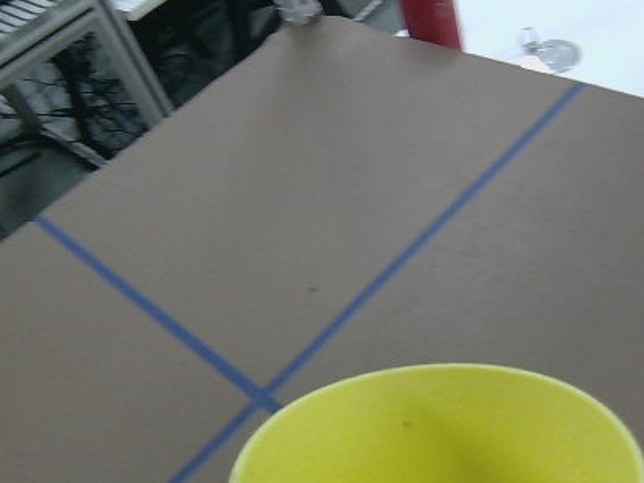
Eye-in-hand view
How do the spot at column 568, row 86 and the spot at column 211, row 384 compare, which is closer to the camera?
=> The spot at column 211, row 384 is nearer.
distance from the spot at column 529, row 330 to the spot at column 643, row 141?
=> Around 0.203 metres.
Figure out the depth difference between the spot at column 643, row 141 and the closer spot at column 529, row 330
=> 0.082 metres more distance.
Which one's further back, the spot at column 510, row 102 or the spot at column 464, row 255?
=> The spot at column 510, row 102 is further.
